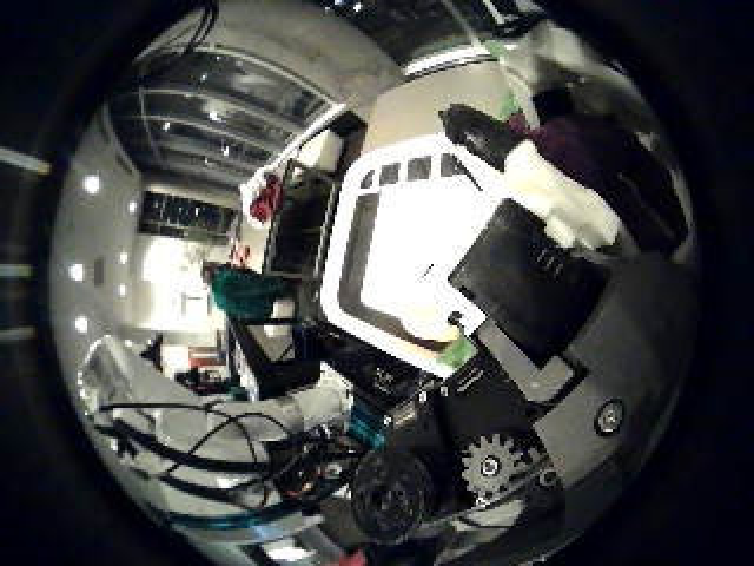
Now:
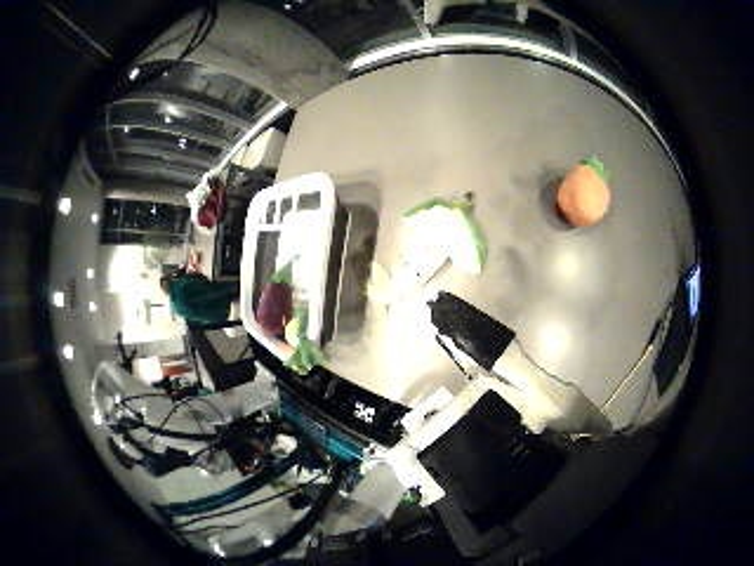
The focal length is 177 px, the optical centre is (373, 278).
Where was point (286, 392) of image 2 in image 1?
[365, 403]
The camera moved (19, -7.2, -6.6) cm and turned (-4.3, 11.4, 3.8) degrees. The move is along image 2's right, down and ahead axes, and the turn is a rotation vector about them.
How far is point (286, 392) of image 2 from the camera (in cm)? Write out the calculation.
In image 1: (365, 403)
Lens distortion: too large to triangulate
Estimated depth ≈ 44.6 cm
